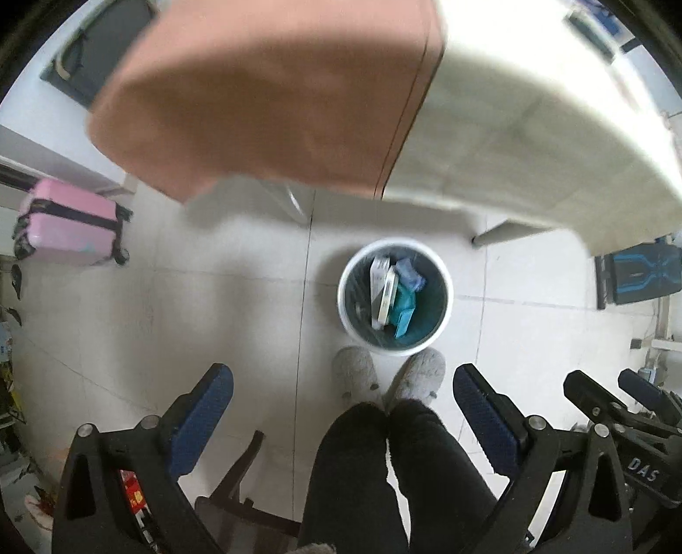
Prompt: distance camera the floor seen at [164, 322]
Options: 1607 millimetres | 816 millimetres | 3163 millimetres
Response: 816 millimetres

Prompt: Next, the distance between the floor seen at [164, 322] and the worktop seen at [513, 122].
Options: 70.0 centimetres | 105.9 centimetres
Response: 105.9 centimetres

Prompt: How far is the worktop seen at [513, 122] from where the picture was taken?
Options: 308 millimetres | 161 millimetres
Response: 161 millimetres

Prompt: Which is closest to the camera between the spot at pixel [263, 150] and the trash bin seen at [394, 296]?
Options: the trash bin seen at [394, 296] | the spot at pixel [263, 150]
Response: the spot at pixel [263, 150]

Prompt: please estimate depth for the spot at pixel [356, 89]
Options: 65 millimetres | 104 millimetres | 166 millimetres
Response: 166 millimetres

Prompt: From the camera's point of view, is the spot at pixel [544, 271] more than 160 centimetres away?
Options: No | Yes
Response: No

